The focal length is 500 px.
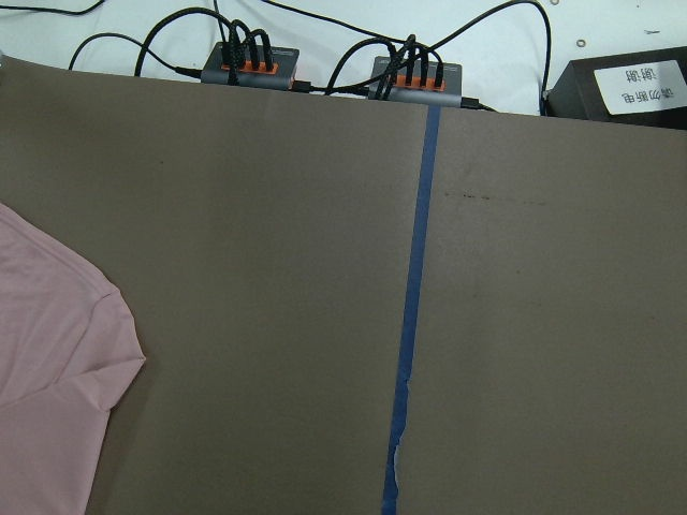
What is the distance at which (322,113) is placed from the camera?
41.6 centimetres

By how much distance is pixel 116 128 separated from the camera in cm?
41.7

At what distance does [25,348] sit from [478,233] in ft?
1.148

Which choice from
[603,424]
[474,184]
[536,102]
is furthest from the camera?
[536,102]

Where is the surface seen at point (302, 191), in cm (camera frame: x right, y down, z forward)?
(-3.4, -5.1, 39.7)

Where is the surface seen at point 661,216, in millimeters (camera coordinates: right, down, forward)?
(245, -31, 383)

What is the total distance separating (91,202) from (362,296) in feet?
0.756

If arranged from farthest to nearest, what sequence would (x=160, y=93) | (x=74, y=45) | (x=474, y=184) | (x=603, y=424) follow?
(x=74, y=45) > (x=160, y=93) > (x=474, y=184) > (x=603, y=424)

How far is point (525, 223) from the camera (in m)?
0.384

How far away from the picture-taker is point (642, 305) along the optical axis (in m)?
0.363

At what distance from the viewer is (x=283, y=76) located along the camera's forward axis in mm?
512

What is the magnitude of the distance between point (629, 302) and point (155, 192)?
373 millimetres

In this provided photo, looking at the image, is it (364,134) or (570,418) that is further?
(364,134)

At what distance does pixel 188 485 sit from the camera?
1.101 feet

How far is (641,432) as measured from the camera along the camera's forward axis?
33.8cm

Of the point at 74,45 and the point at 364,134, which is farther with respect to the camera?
the point at 74,45

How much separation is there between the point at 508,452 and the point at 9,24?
69.7cm

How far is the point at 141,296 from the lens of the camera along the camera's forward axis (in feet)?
1.232

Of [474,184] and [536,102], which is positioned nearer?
[474,184]

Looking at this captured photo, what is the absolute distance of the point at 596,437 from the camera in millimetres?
338

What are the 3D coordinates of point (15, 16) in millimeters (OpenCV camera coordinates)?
(-392, -285, 586)

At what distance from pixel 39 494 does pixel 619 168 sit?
48.9 cm

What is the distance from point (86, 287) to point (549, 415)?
350 mm
